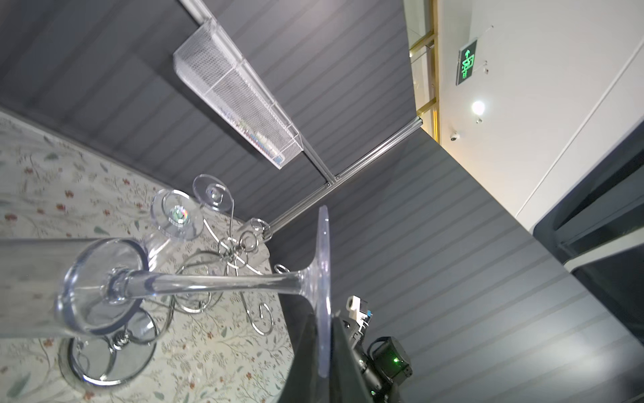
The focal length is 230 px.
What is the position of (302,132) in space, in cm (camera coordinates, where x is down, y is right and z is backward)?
(-25.1, -7.5, -87.2)

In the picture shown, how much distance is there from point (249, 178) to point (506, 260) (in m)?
0.973

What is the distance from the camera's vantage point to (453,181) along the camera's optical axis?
909 mm

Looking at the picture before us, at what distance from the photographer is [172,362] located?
19.86 inches

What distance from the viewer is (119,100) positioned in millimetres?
581

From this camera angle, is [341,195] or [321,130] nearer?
[321,130]

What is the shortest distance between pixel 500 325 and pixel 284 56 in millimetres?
1005

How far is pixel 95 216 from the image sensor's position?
0.532 meters

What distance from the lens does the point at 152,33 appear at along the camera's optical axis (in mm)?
514

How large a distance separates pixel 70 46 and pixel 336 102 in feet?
2.263

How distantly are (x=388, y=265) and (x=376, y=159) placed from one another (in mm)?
479

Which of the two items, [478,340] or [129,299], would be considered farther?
[478,340]

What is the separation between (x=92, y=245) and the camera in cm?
11.2

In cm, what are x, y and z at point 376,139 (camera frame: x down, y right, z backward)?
(-27.5, 25.7, -106.8)

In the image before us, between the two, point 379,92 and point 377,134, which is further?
point 377,134

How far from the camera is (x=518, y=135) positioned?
2137mm

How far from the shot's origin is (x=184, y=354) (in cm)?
53.4

